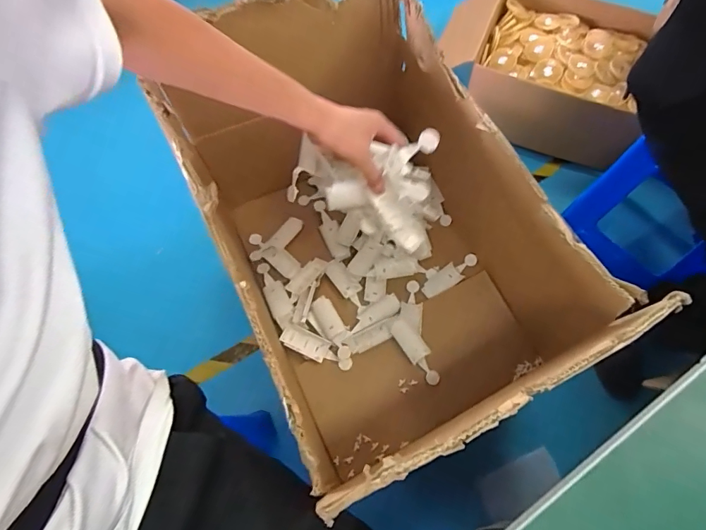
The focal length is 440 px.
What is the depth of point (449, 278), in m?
0.864
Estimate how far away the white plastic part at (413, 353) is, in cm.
78.9
